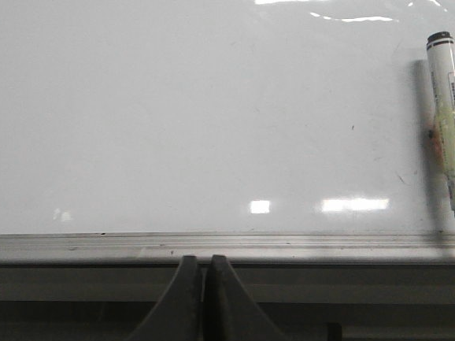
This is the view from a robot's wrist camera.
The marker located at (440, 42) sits 259 millimeters from the camera.
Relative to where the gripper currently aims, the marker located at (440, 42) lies 160 millimeters to the right and 62 millimeters up.
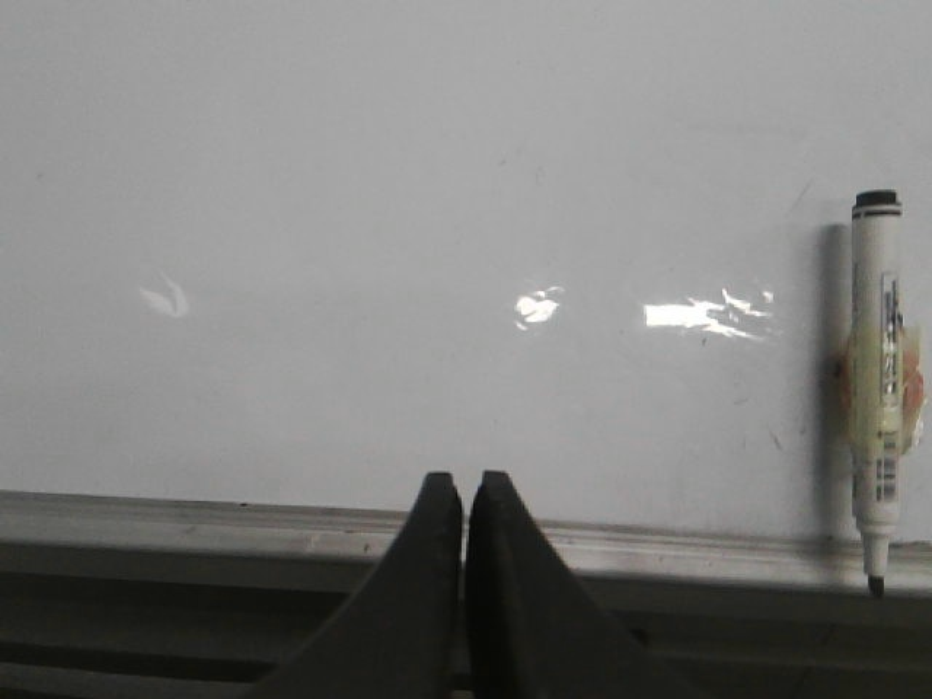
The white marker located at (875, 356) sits 258 millimeters from the camera.
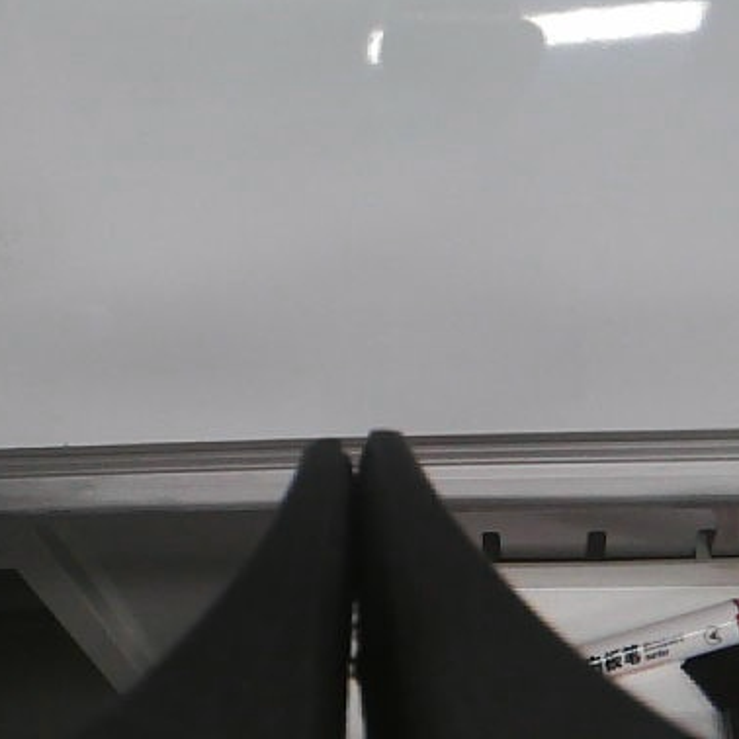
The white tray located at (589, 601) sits 377 millimeters from the camera.
